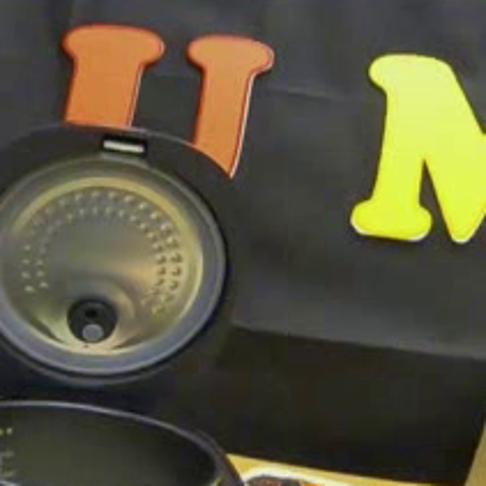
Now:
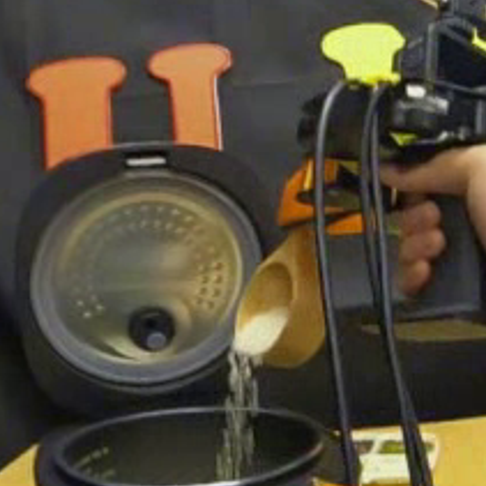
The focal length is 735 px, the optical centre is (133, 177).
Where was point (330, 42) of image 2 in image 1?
[379, 66]
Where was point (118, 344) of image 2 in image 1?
[54, 326]
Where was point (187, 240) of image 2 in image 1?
[150, 237]
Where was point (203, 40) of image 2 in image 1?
[250, 35]
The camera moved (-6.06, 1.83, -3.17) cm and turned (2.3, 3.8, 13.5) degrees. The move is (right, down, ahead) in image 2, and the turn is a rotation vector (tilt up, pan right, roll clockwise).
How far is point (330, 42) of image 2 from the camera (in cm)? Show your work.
Match in image 1: (379, 66)
Lens distortion: too large to triangulate
Estimated depth ≈ 106.5 cm
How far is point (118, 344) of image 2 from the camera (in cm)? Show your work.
Match in image 1: (54, 326)
Lens distortion: too large to triangulate
Estimated depth ≈ 73.5 cm
